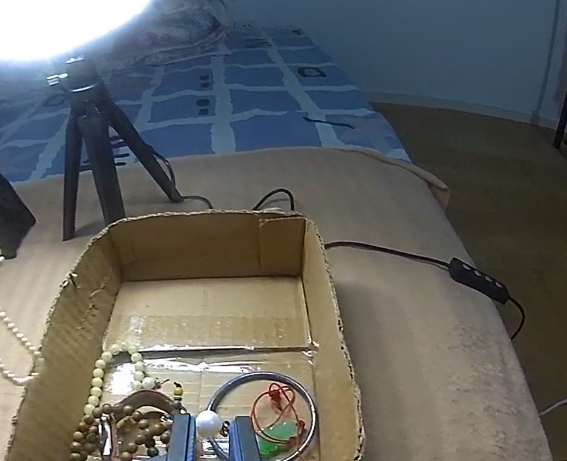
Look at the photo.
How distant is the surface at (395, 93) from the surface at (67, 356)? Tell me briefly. Somewhere around 67.3 in.
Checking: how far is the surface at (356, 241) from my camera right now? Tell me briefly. It's about 15.6 in away.
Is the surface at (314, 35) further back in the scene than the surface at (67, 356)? yep
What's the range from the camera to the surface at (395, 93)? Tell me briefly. Approximately 65.7 in.
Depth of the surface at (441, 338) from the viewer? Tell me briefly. It's about 12.1 in away.
